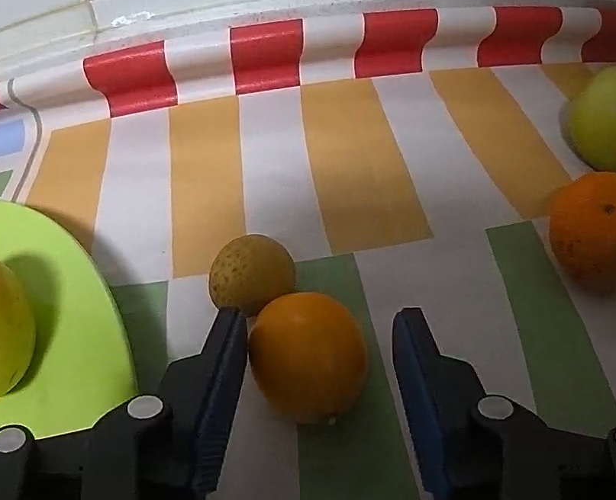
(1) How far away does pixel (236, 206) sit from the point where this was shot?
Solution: 18.4 cm, roughly.
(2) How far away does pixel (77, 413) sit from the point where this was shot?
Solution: 11.9 cm, roughly.
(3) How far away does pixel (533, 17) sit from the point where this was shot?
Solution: 20.6 cm, roughly.
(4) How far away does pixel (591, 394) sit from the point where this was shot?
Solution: 12.5 cm, roughly.
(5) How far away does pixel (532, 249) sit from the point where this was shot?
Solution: 16.1 cm, roughly.
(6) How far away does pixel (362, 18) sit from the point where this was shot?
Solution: 20.2 cm, roughly.
